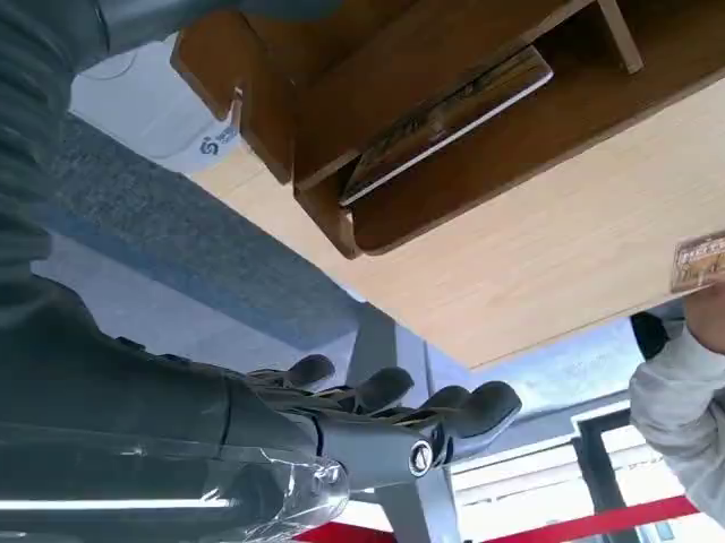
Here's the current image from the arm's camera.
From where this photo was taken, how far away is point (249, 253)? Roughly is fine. Close to 158 cm.
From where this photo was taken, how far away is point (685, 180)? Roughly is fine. Close to 36 cm.
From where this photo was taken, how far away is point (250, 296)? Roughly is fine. Close to 178 cm.
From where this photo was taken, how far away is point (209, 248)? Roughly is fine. Close to 154 cm.
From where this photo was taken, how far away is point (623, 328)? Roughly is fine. Close to 235 cm.
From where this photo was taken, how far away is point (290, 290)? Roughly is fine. Close to 177 cm.
